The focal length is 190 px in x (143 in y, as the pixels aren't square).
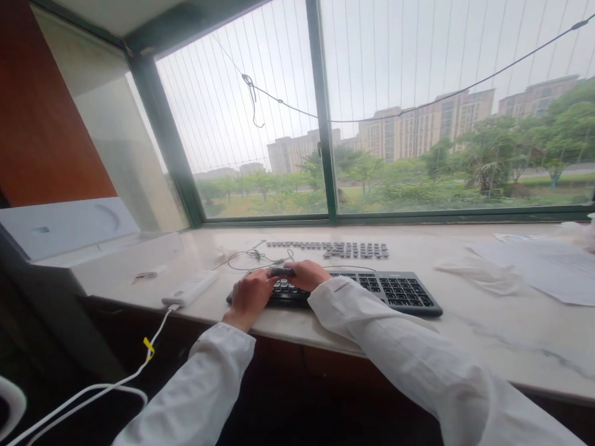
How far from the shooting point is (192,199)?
1244mm

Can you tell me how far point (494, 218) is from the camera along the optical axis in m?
0.85

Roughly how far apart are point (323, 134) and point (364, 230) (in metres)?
0.59

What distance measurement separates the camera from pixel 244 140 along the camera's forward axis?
345.1 centimetres

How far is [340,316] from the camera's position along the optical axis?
316mm

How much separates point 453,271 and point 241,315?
497 mm

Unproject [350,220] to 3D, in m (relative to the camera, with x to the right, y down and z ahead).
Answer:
(0.266, -0.015, 0.990)

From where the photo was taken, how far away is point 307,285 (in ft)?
1.31

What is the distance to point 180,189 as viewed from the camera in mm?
1214

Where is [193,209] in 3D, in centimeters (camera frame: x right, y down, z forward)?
(-70.5, -11.9, 126.1)

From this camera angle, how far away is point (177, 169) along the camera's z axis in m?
1.16

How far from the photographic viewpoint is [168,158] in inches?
44.00

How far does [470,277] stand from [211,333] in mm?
554

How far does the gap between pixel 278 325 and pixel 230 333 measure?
0.286 feet

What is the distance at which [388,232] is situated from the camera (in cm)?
82.4

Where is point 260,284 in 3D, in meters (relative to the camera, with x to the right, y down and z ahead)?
(-0.075, 0.165, 0.387)

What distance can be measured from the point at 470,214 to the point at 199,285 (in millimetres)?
1139
